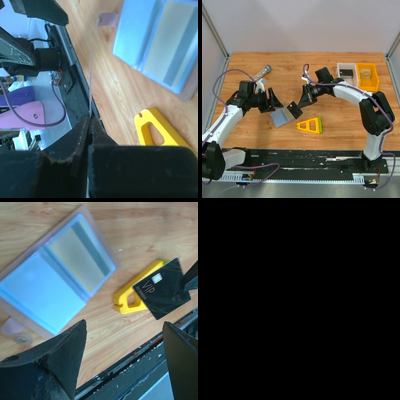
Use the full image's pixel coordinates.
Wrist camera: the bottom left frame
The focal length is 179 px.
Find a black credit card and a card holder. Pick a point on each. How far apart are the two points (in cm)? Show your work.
Black credit card: at (161, 288), depth ≈ 19.5 cm
Card holder: at (51, 274), depth ≈ 21.5 cm
Difference in the image plane ≈ 13.1 cm
Depth difference = 21.5 − 19.5 = 2.0 cm
Straight-line distance = √(difference in the image plane² + depth difference²) = √(13.1² + 2.0²) = 13.3 cm
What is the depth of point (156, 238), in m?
0.341
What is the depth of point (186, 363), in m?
0.092
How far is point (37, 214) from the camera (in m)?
0.197
